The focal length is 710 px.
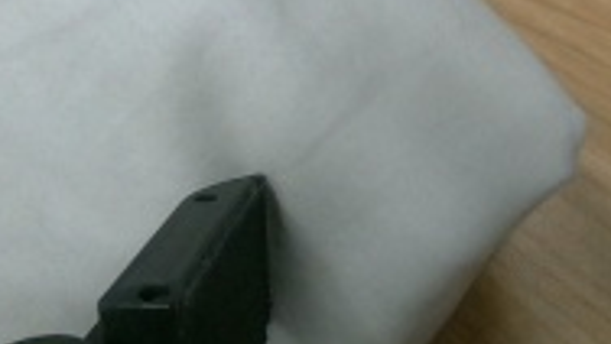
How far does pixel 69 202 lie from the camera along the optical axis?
4.53 inches

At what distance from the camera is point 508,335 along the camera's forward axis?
12.6 cm

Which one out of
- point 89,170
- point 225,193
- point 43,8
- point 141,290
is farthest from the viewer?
point 43,8

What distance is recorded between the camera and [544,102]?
107mm

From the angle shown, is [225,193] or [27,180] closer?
[225,193]

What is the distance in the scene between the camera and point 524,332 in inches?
4.97

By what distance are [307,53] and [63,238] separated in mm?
52

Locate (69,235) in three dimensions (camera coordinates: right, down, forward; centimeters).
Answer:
(-3.4, 0.9, 10.8)

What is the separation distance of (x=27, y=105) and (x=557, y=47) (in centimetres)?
11.0

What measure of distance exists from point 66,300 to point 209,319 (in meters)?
0.034

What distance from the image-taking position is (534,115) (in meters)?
0.106

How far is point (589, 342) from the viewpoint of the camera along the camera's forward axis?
123mm

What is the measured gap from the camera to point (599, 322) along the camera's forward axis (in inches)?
4.90

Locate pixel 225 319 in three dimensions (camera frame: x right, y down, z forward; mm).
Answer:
(-9, 17, 83)

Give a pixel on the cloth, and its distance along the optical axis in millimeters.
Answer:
[30, 56], 142 millimeters

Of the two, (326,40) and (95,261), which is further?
(326,40)

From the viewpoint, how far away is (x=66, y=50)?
0.140 meters
